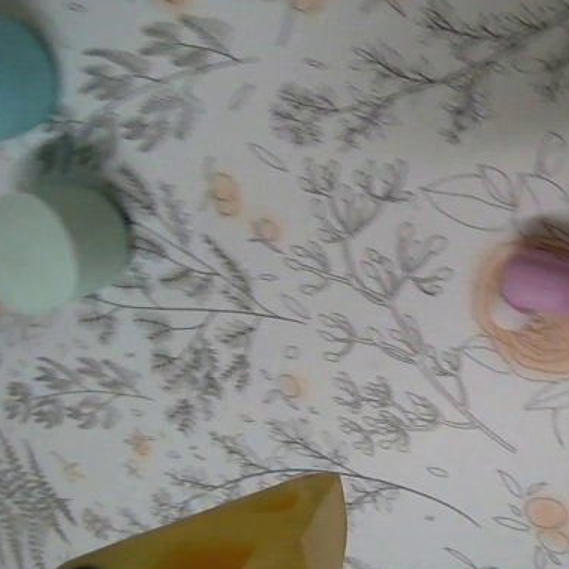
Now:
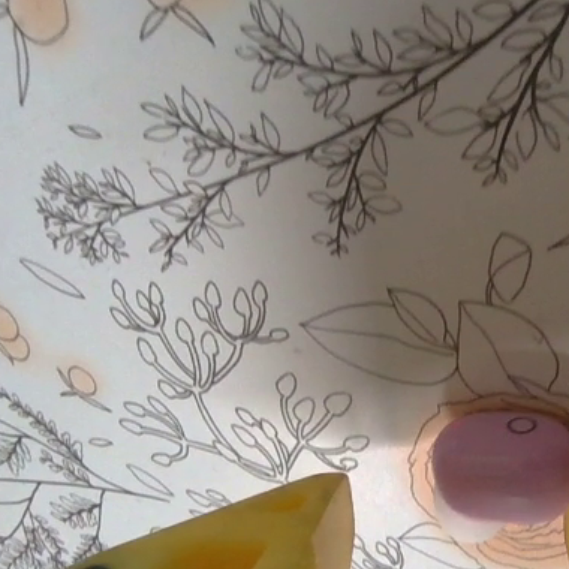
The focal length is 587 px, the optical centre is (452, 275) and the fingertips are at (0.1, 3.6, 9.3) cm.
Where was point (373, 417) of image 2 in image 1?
[457, 254]
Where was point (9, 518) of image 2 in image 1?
[183, 341]
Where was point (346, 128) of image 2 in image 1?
[470, 66]
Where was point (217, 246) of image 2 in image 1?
[380, 136]
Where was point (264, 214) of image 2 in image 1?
[413, 117]
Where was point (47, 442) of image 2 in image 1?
[230, 278]
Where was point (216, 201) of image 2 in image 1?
[385, 108]
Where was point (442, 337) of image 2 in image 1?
[508, 198]
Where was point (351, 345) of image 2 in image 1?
[451, 203]
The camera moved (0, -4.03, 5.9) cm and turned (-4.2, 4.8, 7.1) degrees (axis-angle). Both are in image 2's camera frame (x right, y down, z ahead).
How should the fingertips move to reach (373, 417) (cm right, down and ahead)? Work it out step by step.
Same point in image 1: (457, 254)
Lens distortion: small
Corrected for the turn = (457, 254) rotated by (4.2, -4.8, -7.1) degrees = (402, 213)
Disparity in y = 213 - 417 = -204 px
Pixels from centre = 213 - 275 = -62 px
Depth = (focal length × move down - pixels from centre × move ahead) / disparity = (587 × (-4.03) - (-62) × 5.9) / (-204) = (-2365.61 - (-365.8)) / (-204) = -1999.81 / (-204) = 9.8 cm
Right of the camera = (x - centre x) × depth / focal length = (373 - 452) × 9.8 / 587 = -1.3 cm
Down from the camera = (y - centre y) × depth / focal length = (417 - 275) × 9.8 / 587 = 2.4 cm
Offset = (right, down, depth) - fingertips = (-1.3, 2.4, 9.8) - (0.1, 3.6, 9.3) = (-1.4, -1.2, 0.5) cm
Would closing now pinch that exact spot? maybe
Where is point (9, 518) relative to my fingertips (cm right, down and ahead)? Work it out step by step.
Same point in image 1: (183, 341)
Lens distortion: small
Corrected for the turn = (183, 341) rotated by (4.2, -4.8, -7.1) degrees = (132, 337)
Disparity in y = 337 - 518 = -181 px
Pixels from centre = 337 - 275 = 62 px
Depth = (focal length × move down - pixels from centre × move ahead) / disparity = (587 × (-4.03) - 62 × 5.9) / (-181) = (-2365.61 - 365.8) / (-181) = -2731.41 / (-181) = 15.1 cm
Right of the camera ≈ -11.6 cm
Down from the camera ≈ 6.4 cm
Offset = (right, down, depth) - fingertips = (-11.6, 6.4, 15.1) - (0.1, 3.6, 9.3) = (-11.7, 2.8, 5.8) cm
Would closing now pinch that exact spot? no
